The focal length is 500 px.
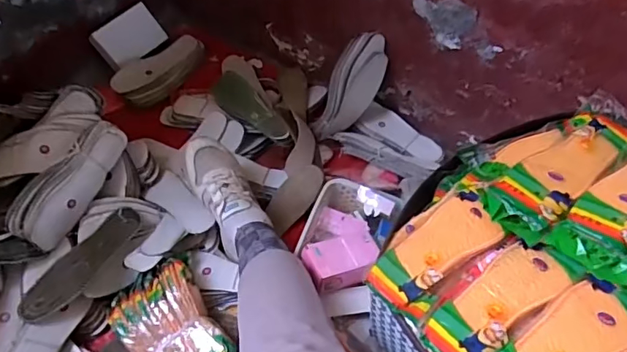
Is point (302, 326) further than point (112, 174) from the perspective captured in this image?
No

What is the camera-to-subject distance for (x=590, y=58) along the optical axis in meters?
0.771

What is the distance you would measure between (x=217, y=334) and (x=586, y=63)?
0.706 m

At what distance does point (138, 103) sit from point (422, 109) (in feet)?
2.085

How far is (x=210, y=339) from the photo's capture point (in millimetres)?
735

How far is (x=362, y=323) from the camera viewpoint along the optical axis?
73.8 cm

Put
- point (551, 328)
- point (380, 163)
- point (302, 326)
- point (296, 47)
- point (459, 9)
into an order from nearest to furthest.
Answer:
point (551, 328), point (302, 326), point (459, 9), point (380, 163), point (296, 47)

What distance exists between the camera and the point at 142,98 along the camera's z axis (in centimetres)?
114.2

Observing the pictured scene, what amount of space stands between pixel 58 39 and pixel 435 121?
825 mm

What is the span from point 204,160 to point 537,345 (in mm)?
574

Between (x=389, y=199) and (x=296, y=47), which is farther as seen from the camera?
(x=296, y=47)

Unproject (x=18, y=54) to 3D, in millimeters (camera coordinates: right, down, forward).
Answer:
(-600, -248, 1014)

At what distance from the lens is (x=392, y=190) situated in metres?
0.873

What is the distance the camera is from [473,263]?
557mm

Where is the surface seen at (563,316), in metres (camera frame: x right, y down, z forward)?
(0.243, 0.137, 0.484)

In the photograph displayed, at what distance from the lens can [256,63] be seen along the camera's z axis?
1212 millimetres

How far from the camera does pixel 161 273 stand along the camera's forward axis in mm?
788

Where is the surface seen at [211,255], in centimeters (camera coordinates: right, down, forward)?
(-18.0, 14.0, 88.1)

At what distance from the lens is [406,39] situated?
37.56 inches

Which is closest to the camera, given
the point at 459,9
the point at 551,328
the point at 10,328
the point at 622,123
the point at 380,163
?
the point at 551,328

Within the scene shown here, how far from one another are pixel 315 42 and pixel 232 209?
46.2 centimetres

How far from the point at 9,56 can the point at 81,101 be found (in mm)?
250

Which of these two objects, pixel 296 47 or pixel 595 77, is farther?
pixel 296 47
